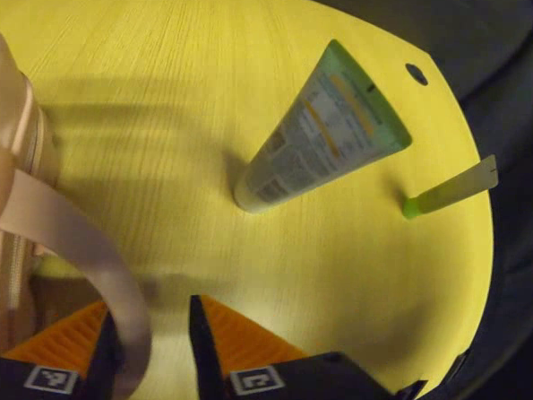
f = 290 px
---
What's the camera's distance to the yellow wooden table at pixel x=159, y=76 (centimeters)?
23.0 cm
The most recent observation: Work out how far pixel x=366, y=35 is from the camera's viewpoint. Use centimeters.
39.3 cm
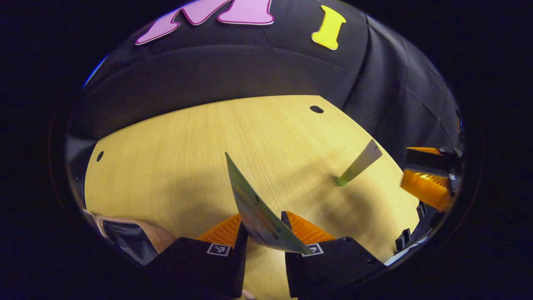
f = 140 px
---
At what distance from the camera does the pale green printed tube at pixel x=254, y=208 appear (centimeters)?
7.6 cm
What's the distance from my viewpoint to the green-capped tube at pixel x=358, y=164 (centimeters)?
18.7 cm
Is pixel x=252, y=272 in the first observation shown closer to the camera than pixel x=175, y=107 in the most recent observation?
yes
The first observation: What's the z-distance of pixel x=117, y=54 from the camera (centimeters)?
22.1 cm
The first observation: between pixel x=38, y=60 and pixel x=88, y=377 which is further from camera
pixel x=38, y=60
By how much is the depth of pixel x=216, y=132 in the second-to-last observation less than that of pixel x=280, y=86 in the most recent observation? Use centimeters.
20.3 cm
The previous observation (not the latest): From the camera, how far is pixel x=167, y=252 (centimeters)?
18.9 cm
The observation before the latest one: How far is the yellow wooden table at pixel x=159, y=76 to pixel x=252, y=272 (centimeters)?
21.2 cm
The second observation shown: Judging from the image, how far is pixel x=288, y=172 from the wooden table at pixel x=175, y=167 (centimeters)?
23.8 cm
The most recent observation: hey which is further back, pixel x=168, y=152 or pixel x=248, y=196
pixel x=168, y=152
